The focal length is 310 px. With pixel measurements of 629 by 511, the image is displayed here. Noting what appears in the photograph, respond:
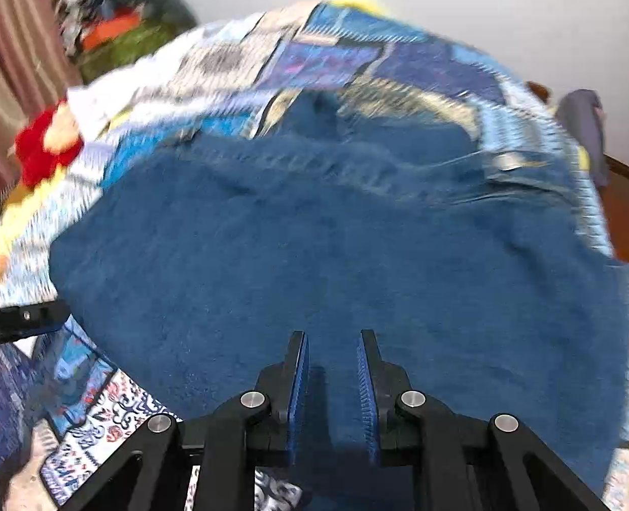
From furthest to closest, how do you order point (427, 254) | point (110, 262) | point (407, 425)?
point (110, 262) > point (427, 254) > point (407, 425)

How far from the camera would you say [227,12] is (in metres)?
1.212

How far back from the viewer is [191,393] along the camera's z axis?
170mm

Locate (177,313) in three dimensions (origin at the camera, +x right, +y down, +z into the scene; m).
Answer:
(-0.100, 0.042, 0.208)

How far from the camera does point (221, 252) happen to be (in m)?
0.232

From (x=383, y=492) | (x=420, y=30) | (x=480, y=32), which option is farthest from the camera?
(x=480, y=32)

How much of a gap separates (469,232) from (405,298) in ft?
0.228

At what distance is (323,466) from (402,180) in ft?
0.708

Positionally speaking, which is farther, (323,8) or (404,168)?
(323,8)

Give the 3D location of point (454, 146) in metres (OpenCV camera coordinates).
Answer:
(0.123, -0.099, 0.245)

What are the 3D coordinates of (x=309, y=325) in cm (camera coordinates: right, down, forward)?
(-0.3, 4.2, 18.6)

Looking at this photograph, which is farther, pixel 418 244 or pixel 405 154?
pixel 405 154

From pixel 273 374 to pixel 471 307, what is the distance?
0.128 m

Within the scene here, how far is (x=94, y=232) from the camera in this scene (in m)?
0.262

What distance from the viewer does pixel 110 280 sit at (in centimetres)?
23.0

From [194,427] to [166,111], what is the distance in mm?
539

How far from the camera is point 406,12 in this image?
1007mm

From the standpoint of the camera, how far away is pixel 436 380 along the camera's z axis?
14.9cm

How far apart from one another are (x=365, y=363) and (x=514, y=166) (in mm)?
167

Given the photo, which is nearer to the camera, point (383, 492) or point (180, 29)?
point (383, 492)

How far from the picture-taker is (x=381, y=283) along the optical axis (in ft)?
0.624

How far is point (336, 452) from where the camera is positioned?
0.138m

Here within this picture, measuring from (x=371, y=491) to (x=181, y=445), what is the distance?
0.113 m
